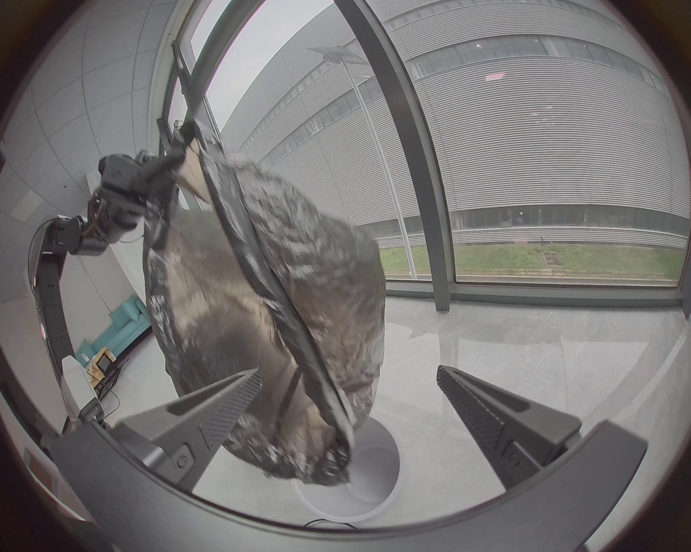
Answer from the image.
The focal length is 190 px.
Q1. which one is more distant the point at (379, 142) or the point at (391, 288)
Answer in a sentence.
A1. That's the point at (391, 288).

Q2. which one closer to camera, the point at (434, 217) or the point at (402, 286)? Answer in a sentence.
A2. The point at (434, 217) is closer to the camera.

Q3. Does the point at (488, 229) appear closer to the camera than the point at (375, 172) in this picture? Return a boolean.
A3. true

